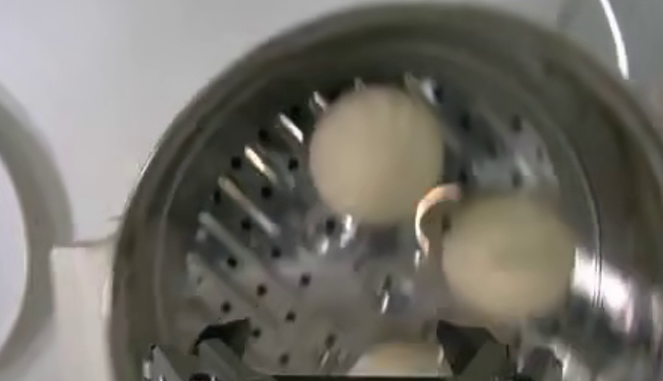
Q: i need the depth for the point at column 249, row 306
A: Maybe 30 cm.
Q: Would you say the point at column 246, row 221 is behind the point at column 101, row 128, depth-wise, from the camera's view?
A: No
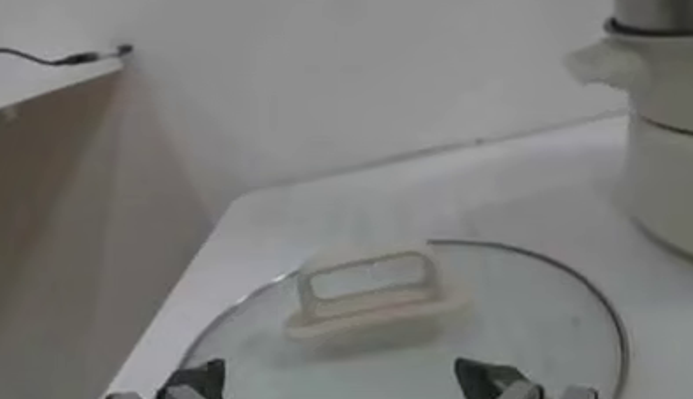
Q: i need the depth for the point at column 299, row 130
A: Maybe 74 cm.
Q: Would you say the point at column 46, row 27 is behind the point at column 621, row 9, depth-wise, from the camera's view?
A: Yes
